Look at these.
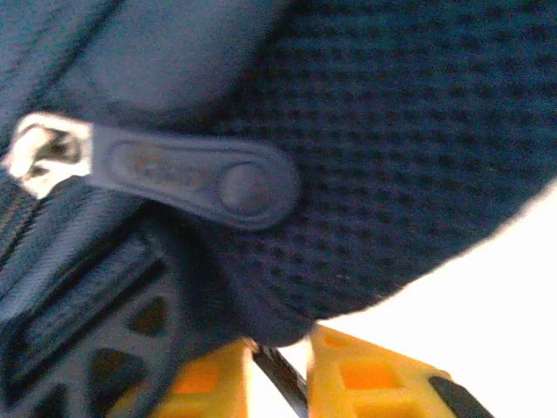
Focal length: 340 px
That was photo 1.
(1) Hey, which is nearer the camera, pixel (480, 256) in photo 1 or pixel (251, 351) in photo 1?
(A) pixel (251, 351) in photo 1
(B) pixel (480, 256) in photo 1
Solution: (A) pixel (251, 351) in photo 1
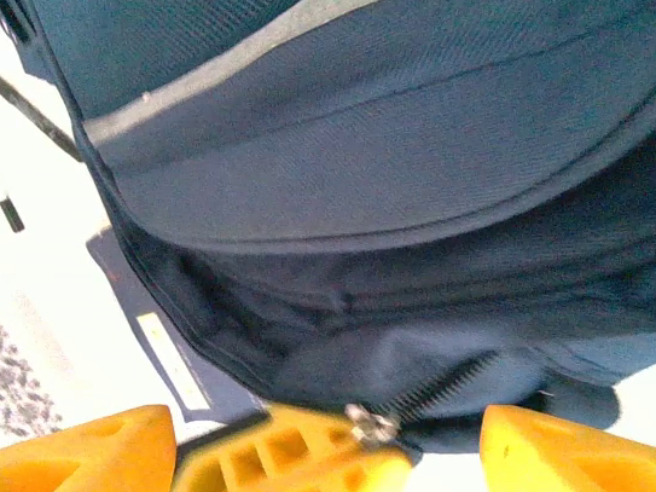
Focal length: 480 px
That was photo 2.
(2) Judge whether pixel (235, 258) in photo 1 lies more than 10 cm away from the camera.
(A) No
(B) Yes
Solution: (A) No
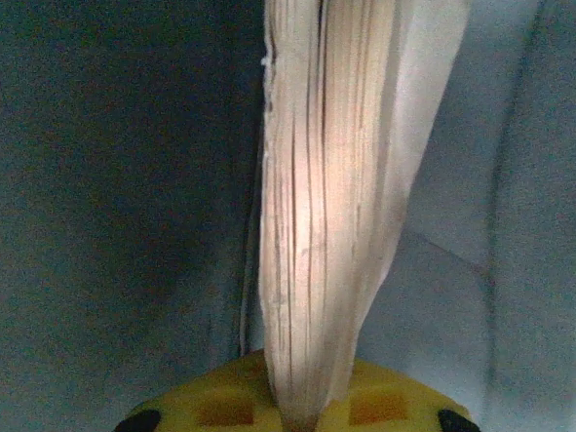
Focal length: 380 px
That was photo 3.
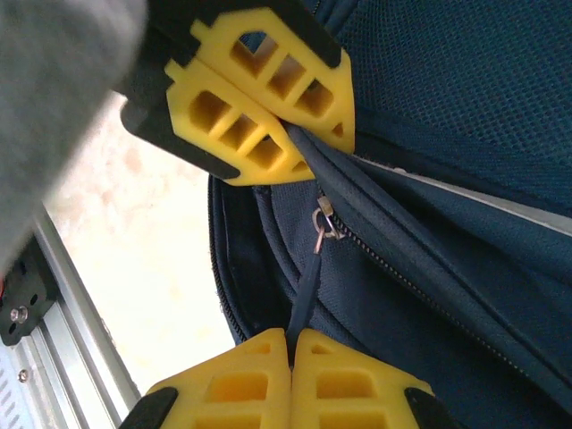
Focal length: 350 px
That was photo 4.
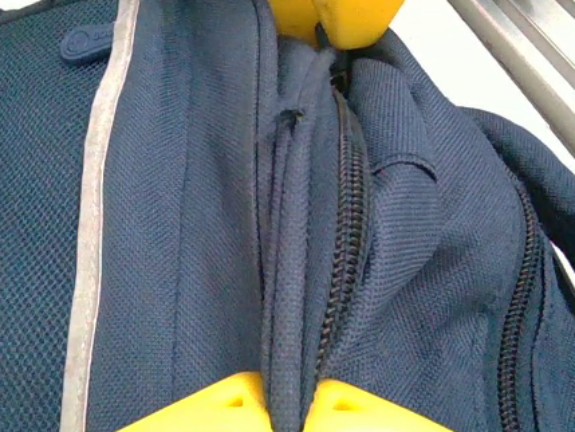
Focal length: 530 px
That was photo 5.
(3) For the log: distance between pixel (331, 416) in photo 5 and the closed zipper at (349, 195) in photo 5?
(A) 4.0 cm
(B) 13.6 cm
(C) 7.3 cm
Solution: (A) 4.0 cm
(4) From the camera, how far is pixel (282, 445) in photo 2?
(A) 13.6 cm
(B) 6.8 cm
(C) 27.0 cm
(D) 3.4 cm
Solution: (A) 13.6 cm
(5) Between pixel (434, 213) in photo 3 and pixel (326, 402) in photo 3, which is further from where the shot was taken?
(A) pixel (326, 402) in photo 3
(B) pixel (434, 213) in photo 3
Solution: (B) pixel (434, 213) in photo 3
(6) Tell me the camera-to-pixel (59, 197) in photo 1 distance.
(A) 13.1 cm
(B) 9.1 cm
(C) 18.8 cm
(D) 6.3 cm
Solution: (D) 6.3 cm
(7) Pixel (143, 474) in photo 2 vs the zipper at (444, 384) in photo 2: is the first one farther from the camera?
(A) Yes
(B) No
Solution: (B) No
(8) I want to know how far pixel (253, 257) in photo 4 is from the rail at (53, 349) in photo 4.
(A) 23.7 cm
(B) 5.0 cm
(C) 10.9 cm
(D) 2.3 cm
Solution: (A) 23.7 cm
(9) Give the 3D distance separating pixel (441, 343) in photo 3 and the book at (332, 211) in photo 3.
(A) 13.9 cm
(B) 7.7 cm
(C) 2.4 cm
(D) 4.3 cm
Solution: (B) 7.7 cm
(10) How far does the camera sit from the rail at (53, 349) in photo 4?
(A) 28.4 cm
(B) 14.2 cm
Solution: (A) 28.4 cm
